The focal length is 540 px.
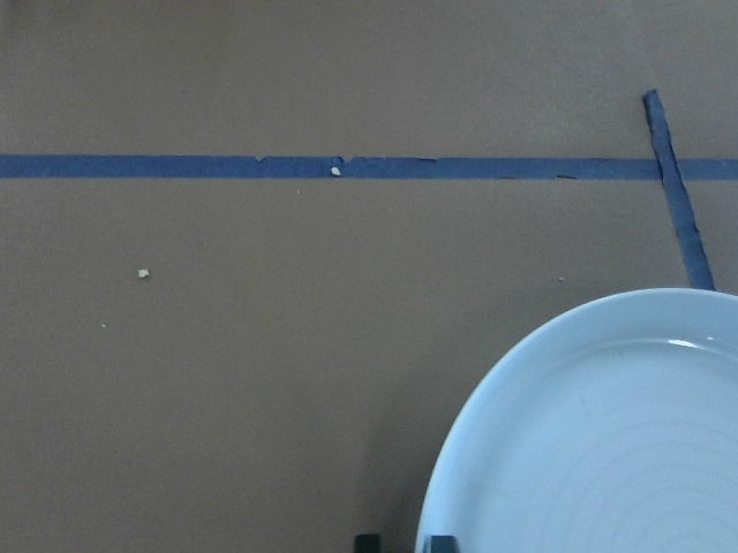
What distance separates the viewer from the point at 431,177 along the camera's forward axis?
212mm

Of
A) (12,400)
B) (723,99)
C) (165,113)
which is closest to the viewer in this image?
(12,400)

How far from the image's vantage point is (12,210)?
19.0 centimetres

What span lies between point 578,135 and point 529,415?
4.85 inches

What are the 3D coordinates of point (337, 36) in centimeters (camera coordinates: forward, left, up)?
(23.1, 1.4, 10.5)

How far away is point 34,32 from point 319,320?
0.167 metres

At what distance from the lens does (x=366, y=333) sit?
0.617 ft

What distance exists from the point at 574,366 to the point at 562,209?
6.7cm

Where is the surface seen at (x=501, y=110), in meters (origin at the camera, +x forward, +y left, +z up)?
(0.227, -0.056, 0.072)

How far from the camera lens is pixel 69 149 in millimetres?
200

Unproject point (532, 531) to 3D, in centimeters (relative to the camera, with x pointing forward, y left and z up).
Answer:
(16.5, -5.0, -7.8)

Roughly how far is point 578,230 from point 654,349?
53 mm

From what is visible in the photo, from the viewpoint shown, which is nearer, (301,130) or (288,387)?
(288,387)

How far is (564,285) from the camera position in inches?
7.95

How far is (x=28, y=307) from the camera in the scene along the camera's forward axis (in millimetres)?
179

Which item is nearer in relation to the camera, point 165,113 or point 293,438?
point 293,438

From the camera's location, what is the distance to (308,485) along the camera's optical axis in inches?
6.69

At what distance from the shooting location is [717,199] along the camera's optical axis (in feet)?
0.732

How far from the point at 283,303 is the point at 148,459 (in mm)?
65

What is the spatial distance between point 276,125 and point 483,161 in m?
0.085

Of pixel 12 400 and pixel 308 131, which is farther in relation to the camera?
pixel 308 131

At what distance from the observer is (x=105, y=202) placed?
0.194 metres

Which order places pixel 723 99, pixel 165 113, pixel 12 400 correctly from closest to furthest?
pixel 12 400
pixel 165 113
pixel 723 99
